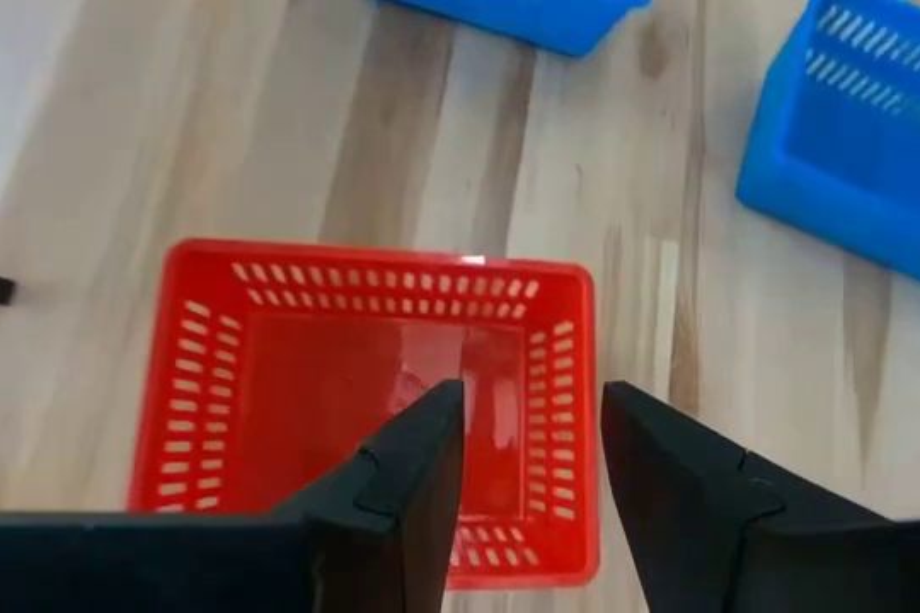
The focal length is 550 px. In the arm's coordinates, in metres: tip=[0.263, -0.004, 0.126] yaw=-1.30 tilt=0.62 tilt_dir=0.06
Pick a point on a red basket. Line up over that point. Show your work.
Red basket: pixel (312, 332)
Going straight down, the gripper lands at: (469, 434)
Offset right in the image ~ -0.071 m
Offset up in the image ~ 0.044 m
Image right, in the arm's axes = (cos(yaw), sin(yaw)) = (cos(-1.30), sin(-1.30)) = (0.267, -0.964)
Image up, in the arm's axes = (-sin(yaw), cos(yaw)) = (0.964, 0.267)
Move = offset right * image right + offset up * image up = -0.071 * (0.267, -0.964) + 0.044 * (0.964, 0.267) = (0.023, 0.080) m
New position = tip + move = (0.263, -0.004) + (0.023, 0.080) = (0.286, 0.076) m
Length of the move = sqrt(0.023**2 + 0.080**2) = 0.083 m
Already lined up (within 0.02 m)? 0.083 >= 0.02, so no
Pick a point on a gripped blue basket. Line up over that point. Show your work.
Gripped blue basket: pixel (888, 162)
Going straight down, the gripper lands at: (469, 434)
Offset right in the image ~ 0.242 m
Offset up in the image ~ 0.153 m
Image right, in the arm's axes = (cos(yaw), sin(yaw)) = (cos(-1.30), sin(-1.30)) = (0.267, -0.964)
Image up, in the arm's axes = (-sin(yaw), cos(yaw)) = (0.964, 0.267)
Move = offset right * image right + offset up * image up = 0.242 * (0.267, -0.964) + 0.153 * (0.964, 0.267) = (0.212, -0.192) m
New position = tip + move = (0.263, -0.004) + (0.212, -0.192) = (0.475, -0.196) m
Length of the move = sqrt(0.212**2 + (-0.192)**2) = 0.286 m
Already lined up (within 0.02 m)? 0.286 >= 0.02, so no
